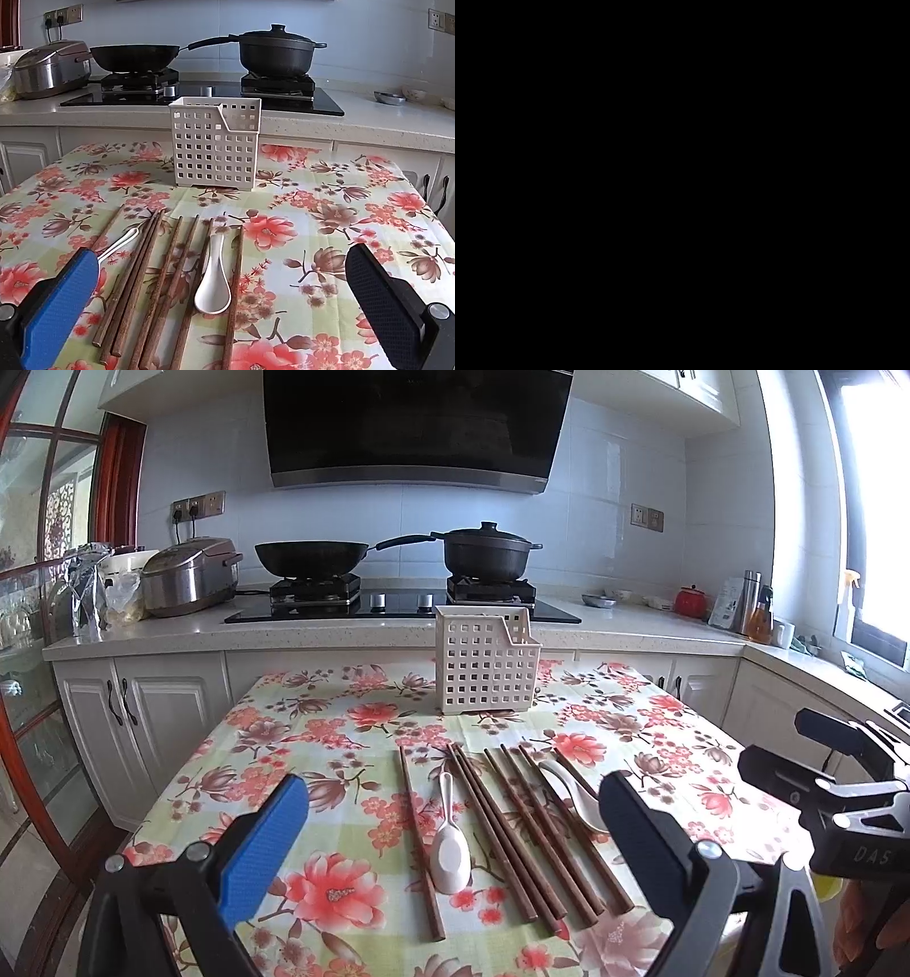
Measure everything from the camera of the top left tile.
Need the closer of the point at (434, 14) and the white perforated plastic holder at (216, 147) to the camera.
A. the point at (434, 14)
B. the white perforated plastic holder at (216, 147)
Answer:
B
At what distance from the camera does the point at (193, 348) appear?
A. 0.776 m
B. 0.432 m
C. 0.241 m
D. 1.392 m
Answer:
C
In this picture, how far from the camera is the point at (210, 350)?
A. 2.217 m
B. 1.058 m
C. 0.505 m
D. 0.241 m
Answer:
D
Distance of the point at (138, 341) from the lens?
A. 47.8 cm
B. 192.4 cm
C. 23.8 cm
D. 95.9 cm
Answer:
C
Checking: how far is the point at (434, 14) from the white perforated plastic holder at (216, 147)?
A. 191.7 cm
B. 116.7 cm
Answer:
B
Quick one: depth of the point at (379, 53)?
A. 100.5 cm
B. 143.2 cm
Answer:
A
